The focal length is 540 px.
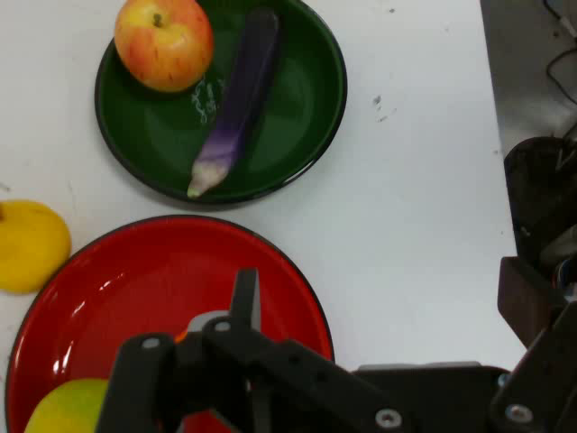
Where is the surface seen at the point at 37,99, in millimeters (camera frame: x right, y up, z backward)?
(-239, 110, -523)

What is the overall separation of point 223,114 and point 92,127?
134mm

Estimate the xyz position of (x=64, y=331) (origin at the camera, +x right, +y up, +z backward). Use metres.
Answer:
(-0.179, -0.092, -0.438)

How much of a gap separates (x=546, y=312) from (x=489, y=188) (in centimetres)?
35.7

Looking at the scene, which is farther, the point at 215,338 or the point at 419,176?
the point at 419,176

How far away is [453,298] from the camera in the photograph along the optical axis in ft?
1.491

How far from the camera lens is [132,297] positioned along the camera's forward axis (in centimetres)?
45.2

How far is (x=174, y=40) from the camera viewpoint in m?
0.453

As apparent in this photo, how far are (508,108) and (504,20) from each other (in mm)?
237

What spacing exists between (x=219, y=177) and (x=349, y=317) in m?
0.158

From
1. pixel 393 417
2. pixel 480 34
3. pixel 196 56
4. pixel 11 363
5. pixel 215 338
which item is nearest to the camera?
pixel 393 417

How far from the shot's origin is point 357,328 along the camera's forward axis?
44.8 centimetres

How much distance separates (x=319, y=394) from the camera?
0.101 meters

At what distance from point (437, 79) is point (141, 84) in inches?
10.95

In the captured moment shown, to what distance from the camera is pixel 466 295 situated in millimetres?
455

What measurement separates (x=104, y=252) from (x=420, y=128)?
296 millimetres

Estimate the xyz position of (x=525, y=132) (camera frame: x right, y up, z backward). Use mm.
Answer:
(504, 179, -1174)

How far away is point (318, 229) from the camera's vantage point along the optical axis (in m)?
0.473

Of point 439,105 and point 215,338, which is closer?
point 215,338

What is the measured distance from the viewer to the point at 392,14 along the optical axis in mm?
539

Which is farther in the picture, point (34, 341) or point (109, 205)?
point (109, 205)

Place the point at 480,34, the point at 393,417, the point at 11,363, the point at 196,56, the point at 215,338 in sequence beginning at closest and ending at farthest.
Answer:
the point at 393,417 → the point at 215,338 → the point at 11,363 → the point at 196,56 → the point at 480,34

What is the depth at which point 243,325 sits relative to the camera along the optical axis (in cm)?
13.6
